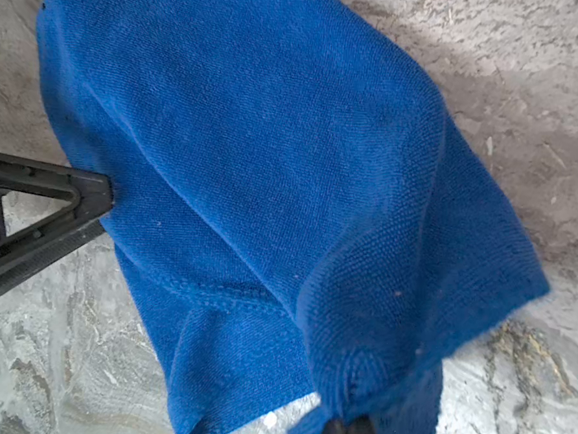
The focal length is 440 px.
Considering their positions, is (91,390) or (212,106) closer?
(212,106)

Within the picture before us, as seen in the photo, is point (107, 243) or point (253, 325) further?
point (107, 243)

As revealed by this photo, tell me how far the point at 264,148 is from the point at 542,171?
0.115m

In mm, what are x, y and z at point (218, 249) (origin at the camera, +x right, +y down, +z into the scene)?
(-33, 14, 218)

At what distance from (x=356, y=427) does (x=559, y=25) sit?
145mm

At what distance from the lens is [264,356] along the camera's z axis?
8.25 inches

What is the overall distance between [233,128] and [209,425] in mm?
132

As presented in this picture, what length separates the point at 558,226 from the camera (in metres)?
0.148

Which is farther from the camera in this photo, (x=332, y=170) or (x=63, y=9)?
(x=63, y=9)

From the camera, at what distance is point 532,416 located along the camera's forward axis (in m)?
0.156

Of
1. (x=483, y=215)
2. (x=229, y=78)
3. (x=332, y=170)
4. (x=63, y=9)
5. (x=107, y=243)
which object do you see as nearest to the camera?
(x=483, y=215)

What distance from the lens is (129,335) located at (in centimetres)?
26.7

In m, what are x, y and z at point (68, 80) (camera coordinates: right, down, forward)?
(-0.122, -0.073, 0.261)

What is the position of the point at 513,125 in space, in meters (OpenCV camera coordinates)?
(0.085, -0.033, 0.153)

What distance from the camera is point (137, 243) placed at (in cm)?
23.4

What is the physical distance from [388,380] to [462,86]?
4.57 inches

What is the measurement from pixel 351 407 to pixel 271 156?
12.3 cm

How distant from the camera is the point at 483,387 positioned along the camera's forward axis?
0.541 feet

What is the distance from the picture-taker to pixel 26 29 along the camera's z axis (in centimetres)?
30.8

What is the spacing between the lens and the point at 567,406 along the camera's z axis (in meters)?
0.149

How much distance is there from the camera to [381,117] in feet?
0.552

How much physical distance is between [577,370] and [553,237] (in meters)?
0.046

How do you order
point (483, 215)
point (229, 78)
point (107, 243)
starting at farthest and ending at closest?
point (107, 243) → point (229, 78) → point (483, 215)
